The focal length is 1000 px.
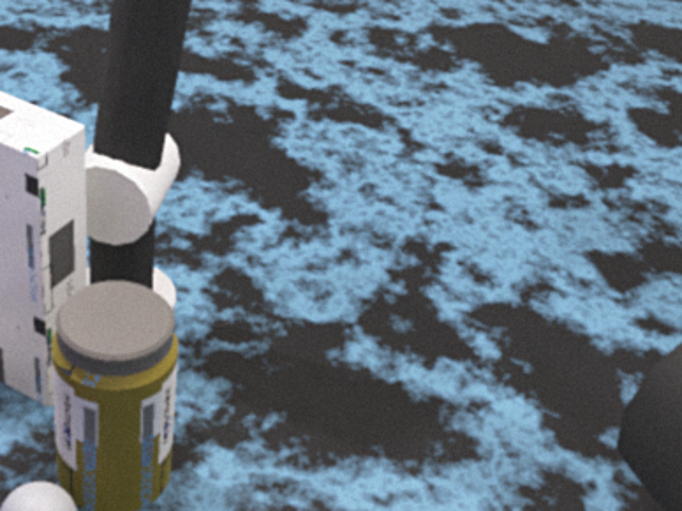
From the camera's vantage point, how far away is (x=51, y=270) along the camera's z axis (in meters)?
0.554

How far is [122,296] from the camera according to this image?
0.517 meters

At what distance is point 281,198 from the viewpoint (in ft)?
2.737

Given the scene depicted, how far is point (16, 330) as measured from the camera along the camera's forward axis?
58.6 centimetres

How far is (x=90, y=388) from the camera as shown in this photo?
0.490 metres

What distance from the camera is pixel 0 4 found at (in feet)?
3.456
